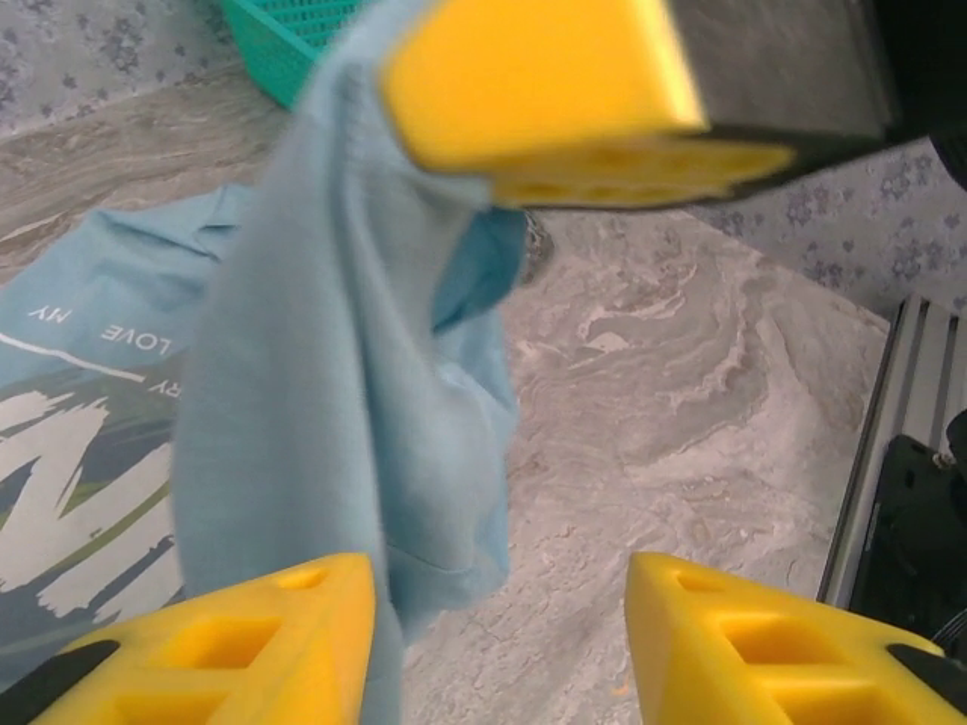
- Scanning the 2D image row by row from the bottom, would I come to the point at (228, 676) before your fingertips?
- yes
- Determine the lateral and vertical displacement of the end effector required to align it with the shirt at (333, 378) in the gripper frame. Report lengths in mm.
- left by 27 mm and up by 27 mm
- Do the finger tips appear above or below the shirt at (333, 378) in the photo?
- below
